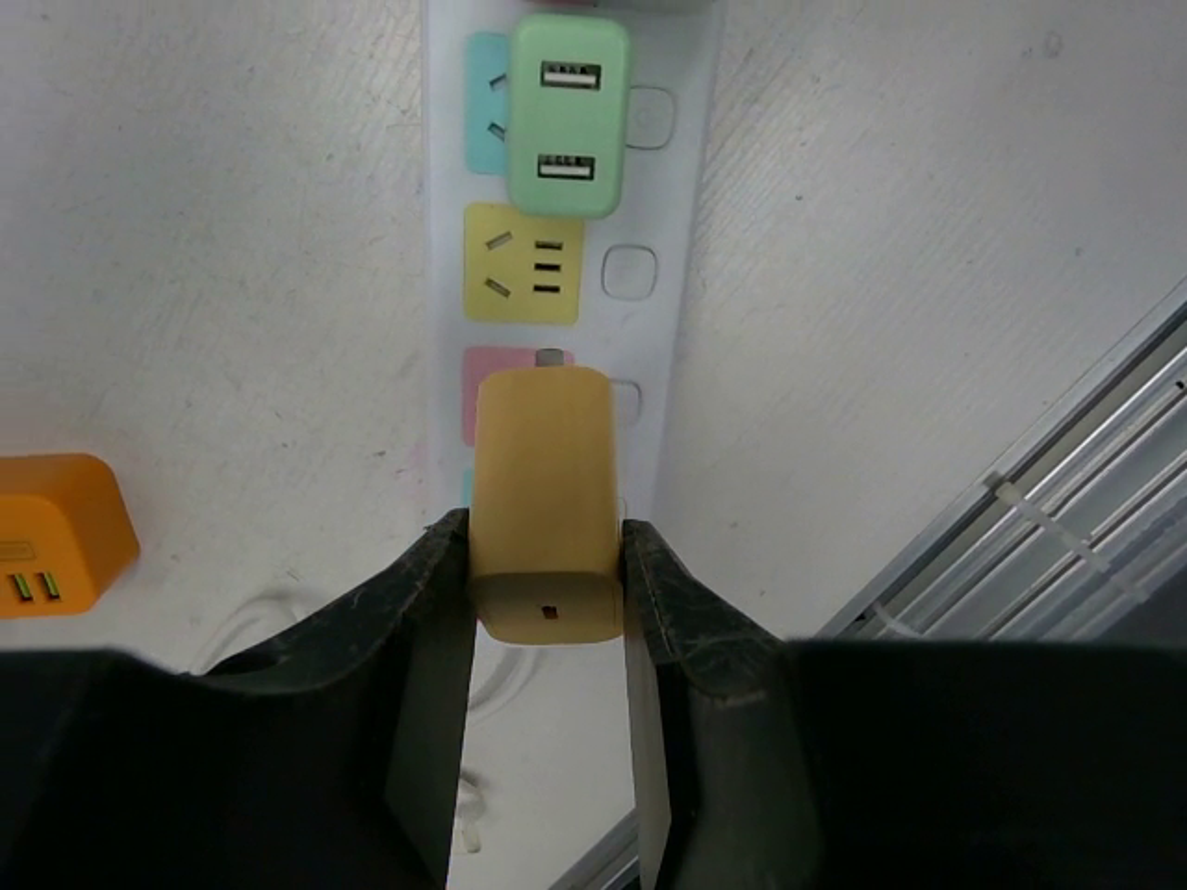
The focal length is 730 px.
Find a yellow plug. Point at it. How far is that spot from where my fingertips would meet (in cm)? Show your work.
Where the fingertips would meet: pixel (553, 534), depth ≈ 14.9 cm
Yellow plug: pixel (546, 588), depth ≈ 12.6 cm
Forward = object depth − fingertip depth = 12.6 − 14.9 = -2.3 cm
Right of the fingertips ≈ 0.0 cm
Down from the fingertips ≈ 0.7 cm
Total distance = √(forward² + right² + down²) = √((-2.3)² + 0.0² + 0.7²) = 2.4 cm
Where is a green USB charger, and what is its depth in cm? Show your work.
Pixel: (570, 60)
Edges: (509, 113), (625, 118)
Size in pixels = √((625 − 509)² + (118 − 113)²) = 116 px
Physical size ≈ 2.5 cm
Distance from the camera = focal length × physical size ÷ size in pixels = 730 × 2.5 ÷ 116 = 15.7 cm
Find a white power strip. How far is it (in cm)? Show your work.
Pixel: (637, 249)
Edges: (431, 258), (689, 258)
Size in pixels = 689 − 431 = 258 px
Physical size ≈ 7.5 cm
Distance from the camera = focal length × physical size ÷ size in pixels = 730 × 7.5 ÷ 258 = 21.2 cm
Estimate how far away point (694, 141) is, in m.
0.20
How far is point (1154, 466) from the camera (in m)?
0.29
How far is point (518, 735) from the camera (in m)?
0.34
